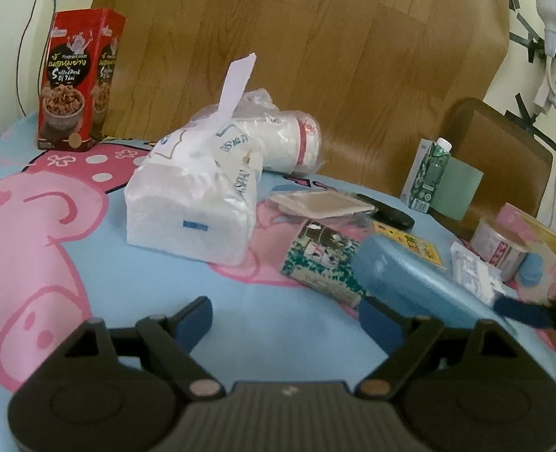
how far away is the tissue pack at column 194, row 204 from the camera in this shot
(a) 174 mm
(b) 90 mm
(a) 174 mm
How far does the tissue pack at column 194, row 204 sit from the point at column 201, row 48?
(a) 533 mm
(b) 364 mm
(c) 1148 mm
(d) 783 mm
(b) 364 mm
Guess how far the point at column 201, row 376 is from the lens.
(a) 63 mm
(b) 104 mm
(a) 63 mm
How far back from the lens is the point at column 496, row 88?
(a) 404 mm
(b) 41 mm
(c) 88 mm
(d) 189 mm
(a) 404 mm
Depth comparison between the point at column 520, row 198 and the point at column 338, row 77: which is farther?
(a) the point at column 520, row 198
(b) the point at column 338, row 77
(a) the point at column 520, row 198
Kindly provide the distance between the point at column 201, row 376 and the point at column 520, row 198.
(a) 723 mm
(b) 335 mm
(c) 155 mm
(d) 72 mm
(a) 723 mm
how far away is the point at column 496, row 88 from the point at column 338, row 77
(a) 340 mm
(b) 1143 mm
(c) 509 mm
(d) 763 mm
(a) 340 mm
